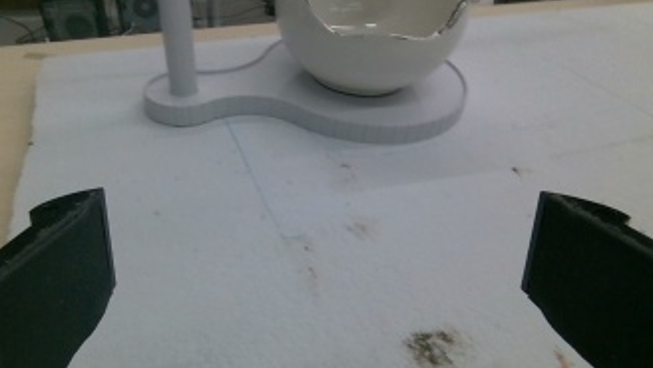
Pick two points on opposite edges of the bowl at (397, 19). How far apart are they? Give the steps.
Physical span ~ 12.4 cm
Opposite edges: (277, 19), (466, 19)
Span in the image = 466 - 277 = 189 px
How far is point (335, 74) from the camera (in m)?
0.295
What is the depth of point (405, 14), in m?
0.346
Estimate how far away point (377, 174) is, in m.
0.277
